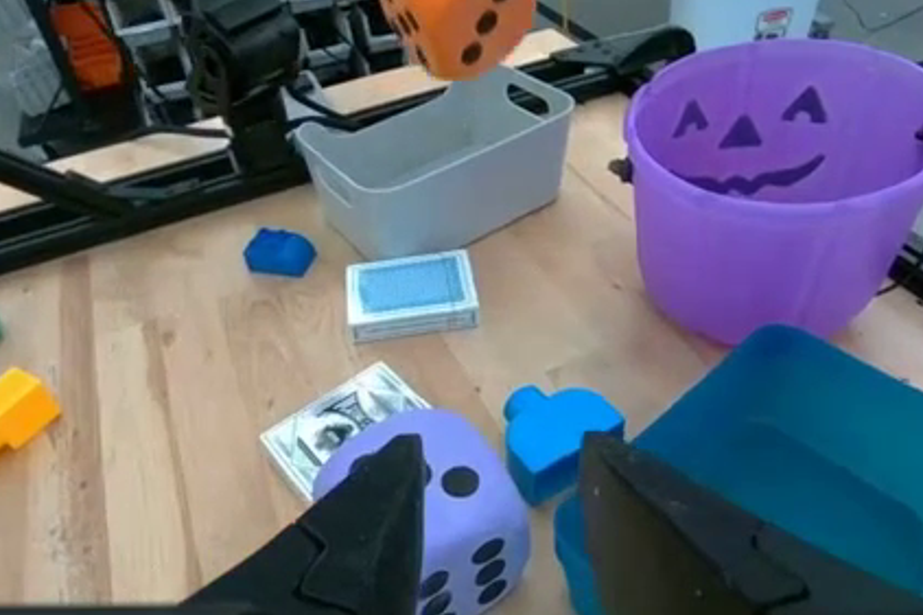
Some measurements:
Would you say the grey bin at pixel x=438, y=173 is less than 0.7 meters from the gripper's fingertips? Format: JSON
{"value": true}
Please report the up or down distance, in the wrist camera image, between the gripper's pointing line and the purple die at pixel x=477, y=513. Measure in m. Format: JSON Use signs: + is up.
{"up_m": -0.120}
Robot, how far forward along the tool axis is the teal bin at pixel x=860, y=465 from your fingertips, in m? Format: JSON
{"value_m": 0.233}
